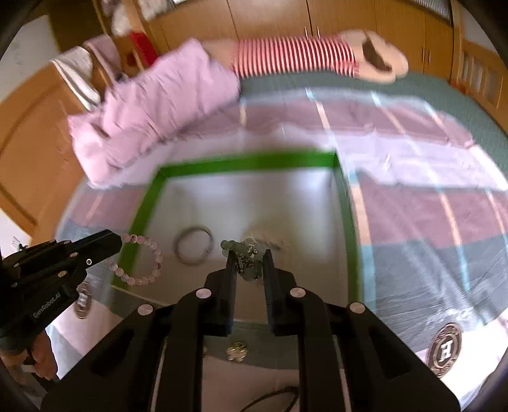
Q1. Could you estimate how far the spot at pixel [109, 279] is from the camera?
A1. approx. 26.7 centimeters

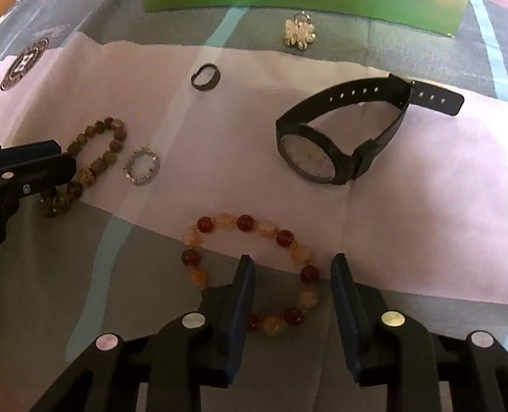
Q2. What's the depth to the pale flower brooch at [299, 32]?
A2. approx. 16.8 centimeters

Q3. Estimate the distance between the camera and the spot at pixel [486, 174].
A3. approx. 12.5 centimeters

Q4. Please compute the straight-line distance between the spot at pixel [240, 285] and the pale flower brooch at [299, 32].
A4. approx. 15.7 centimeters

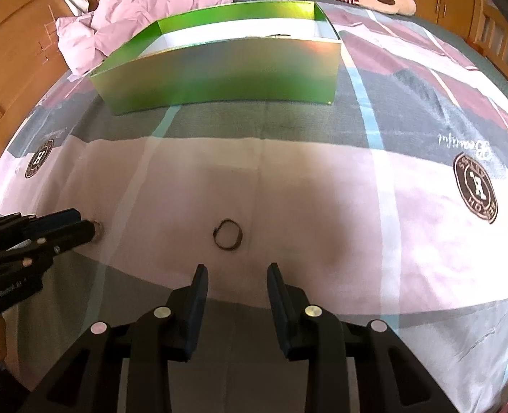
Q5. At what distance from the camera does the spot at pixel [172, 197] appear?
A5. approx. 16.4 centimeters

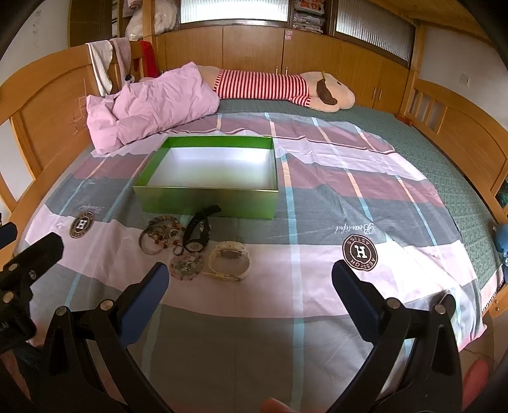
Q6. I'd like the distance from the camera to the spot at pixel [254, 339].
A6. approx. 22.1 centimeters

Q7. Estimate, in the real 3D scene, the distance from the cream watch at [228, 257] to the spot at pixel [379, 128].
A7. approx. 104.4 centimeters

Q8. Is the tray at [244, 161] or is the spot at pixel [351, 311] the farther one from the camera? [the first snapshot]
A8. the tray at [244, 161]

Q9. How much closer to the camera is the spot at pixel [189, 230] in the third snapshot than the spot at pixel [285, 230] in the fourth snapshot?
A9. 20.8 centimeters

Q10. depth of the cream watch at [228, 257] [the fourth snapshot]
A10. approx. 31.5 centimeters

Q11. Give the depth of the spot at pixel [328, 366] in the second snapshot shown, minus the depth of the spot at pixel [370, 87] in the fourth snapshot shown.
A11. -94.6 centimeters

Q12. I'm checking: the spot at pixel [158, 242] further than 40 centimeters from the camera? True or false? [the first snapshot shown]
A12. false

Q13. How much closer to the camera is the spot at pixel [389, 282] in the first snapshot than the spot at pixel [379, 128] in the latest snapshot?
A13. 65.6 centimeters

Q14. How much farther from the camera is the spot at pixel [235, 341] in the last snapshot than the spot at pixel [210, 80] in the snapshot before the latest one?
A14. 2.9 centimeters

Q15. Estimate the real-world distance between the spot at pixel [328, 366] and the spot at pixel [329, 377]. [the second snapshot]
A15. approx. 0.5 centimeters

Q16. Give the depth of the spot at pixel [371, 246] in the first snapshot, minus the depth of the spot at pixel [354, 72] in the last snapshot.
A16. -77.4 centimeters

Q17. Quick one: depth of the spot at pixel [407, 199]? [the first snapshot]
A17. approx. 23.9 centimeters

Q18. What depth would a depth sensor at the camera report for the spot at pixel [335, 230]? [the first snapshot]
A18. approx. 23.6 centimeters

